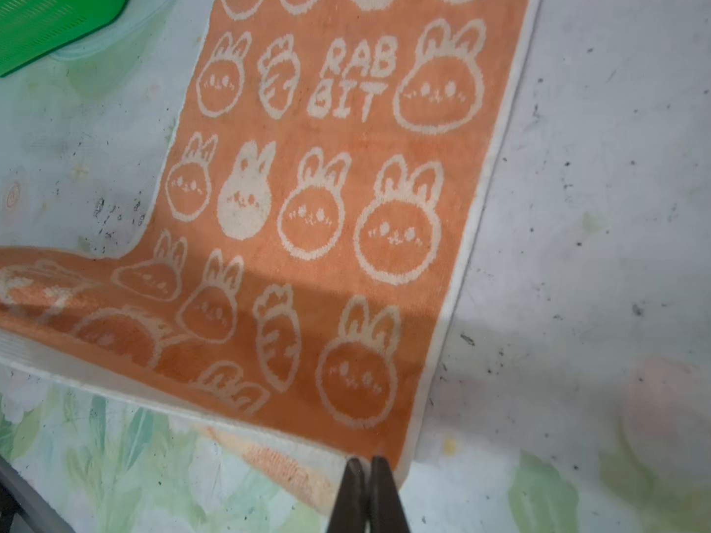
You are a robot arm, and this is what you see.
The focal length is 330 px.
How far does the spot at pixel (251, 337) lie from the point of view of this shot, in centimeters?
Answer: 21.4 centimeters from the camera.
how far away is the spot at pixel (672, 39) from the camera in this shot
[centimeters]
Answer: 14.4 centimeters, roughly.
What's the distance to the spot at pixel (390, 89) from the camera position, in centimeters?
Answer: Looks like 20.3 centimeters.
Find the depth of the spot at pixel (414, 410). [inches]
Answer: It's 6.4 inches away.
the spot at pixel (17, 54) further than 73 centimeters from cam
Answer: no
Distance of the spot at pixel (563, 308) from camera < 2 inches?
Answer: no
